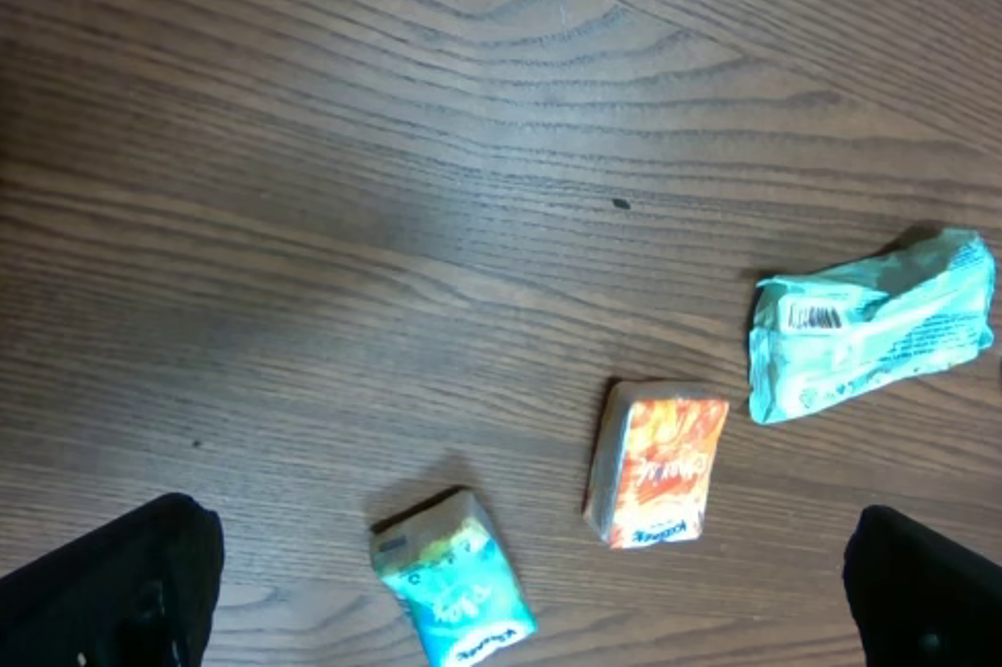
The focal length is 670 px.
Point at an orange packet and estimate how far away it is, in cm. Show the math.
Pixel: (662, 421)
Edge pixels: (594, 453), (706, 478)
Size in the image = √((706 - 594)² + (478 - 453)²) = 115 px
Actual size ≈ 5.5 cm
Depth = focal length × actual size / size in the image = 670 × 5.5 / 115 = 32.0 cm
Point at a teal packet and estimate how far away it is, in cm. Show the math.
Pixel: (877, 321)
Edge pixels: (750, 356), (991, 290)
Size in the image = √((991 - 750)² + (356 - 290)²) = 250 px
Actual size ≈ 12.0 cm
Depth = focal length × actual size / size in the image = 670 × 12.0 / 250 = 32.2 cm
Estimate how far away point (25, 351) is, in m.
0.245
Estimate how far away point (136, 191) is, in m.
0.242
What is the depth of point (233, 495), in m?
0.280
